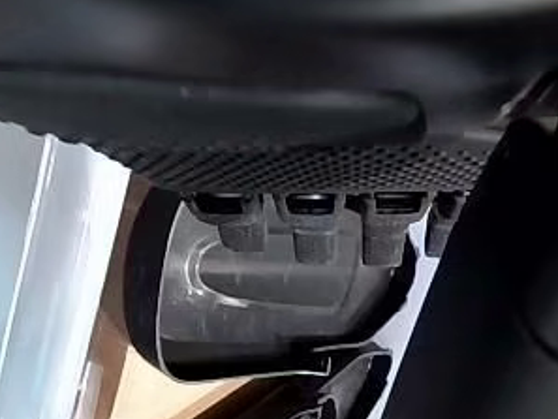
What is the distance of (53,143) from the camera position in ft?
1.131

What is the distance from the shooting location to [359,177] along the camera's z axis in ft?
0.310

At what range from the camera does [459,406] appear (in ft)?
0.243

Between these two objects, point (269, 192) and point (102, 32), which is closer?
point (102, 32)

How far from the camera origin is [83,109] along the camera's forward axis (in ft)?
0.234

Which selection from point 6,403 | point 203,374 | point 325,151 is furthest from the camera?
point 203,374

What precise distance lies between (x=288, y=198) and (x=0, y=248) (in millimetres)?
305

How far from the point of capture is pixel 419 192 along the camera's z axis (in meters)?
0.102

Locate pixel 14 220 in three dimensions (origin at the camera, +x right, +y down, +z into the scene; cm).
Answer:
(-15.2, 0.9, 36.3)

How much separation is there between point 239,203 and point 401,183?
0.043 meters

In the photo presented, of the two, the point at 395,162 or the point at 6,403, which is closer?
the point at 395,162

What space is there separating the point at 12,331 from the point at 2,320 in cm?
1.7

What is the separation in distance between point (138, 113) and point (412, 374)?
51 millimetres

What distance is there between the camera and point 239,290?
402 mm

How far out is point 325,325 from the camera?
0.478 meters

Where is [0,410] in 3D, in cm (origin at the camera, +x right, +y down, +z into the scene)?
(-15.2, 11.2, 32.7)

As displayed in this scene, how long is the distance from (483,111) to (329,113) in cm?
1.8

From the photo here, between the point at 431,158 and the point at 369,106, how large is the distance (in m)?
0.021

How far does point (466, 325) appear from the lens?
0.073 metres

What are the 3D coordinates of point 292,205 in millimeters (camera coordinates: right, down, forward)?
(3, 0, 122)

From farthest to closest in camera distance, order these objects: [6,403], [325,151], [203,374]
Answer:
[203,374]
[6,403]
[325,151]

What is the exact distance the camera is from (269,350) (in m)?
0.443

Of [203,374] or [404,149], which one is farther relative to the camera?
[203,374]
